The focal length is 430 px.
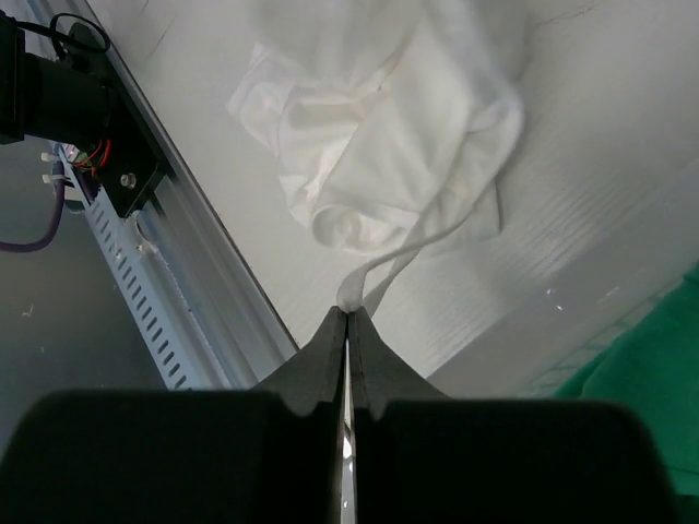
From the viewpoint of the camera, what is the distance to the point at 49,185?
0.44 meters

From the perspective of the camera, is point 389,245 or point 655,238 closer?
point 655,238

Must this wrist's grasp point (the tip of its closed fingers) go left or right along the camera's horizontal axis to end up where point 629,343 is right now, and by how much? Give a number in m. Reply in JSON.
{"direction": "right", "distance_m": 0.069}

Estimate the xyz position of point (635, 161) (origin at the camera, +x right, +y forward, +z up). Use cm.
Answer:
(12.6, 18.7, 4.7)

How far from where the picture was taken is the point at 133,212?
36.2cm

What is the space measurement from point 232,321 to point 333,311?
19.0cm

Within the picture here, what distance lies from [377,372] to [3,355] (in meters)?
0.52

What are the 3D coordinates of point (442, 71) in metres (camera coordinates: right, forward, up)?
(0.041, 0.190, 0.088)

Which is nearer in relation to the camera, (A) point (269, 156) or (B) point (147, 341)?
(A) point (269, 156)

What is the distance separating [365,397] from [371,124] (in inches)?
6.29

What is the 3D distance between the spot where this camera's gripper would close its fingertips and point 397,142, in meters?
0.10

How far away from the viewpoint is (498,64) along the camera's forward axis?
19.2 centimetres

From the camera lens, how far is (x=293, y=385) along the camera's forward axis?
8.1cm

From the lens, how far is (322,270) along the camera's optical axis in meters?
0.27

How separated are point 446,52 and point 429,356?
152 mm

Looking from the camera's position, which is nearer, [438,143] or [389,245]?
[438,143]

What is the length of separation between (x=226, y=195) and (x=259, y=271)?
64 mm

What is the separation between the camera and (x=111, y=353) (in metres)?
0.39

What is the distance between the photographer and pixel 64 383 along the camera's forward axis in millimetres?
429

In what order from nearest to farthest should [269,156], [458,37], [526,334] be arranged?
[526,334] < [458,37] < [269,156]

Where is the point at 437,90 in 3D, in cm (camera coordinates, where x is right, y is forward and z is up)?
(3.9, 19.3, 8.1)

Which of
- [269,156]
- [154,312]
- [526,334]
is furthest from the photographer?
[154,312]

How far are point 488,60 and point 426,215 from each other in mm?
74

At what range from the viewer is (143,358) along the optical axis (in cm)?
36.4

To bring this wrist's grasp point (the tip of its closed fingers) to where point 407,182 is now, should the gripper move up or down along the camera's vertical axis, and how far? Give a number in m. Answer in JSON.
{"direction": "up", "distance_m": 0.058}

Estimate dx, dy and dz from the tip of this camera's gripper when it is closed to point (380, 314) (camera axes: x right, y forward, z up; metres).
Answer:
(0.019, 0.101, -0.010)

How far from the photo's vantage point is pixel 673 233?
3.81 inches
